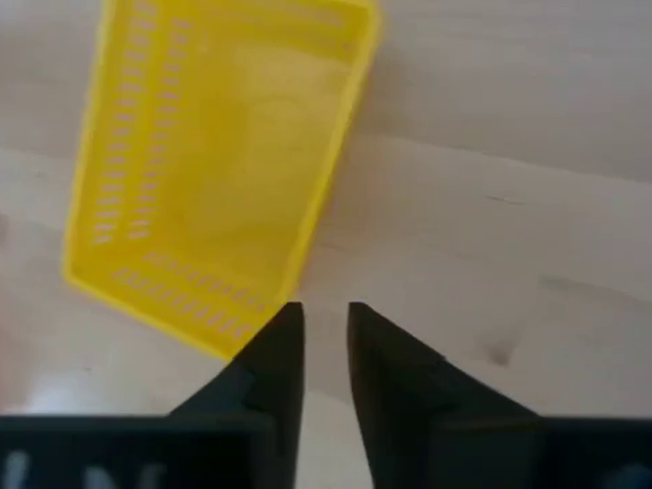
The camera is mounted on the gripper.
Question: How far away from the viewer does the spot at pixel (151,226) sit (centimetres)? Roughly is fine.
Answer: about 25 centimeters

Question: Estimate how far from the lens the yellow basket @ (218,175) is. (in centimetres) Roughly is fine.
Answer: about 24 centimeters

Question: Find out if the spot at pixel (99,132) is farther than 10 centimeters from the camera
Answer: yes

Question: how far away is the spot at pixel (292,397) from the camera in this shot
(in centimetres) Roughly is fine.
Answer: about 6 centimeters

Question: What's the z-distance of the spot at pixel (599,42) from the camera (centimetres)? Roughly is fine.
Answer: about 18 centimeters

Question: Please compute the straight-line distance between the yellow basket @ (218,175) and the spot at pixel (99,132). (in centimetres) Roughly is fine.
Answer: about 6 centimeters

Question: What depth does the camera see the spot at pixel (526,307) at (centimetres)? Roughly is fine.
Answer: about 21 centimeters

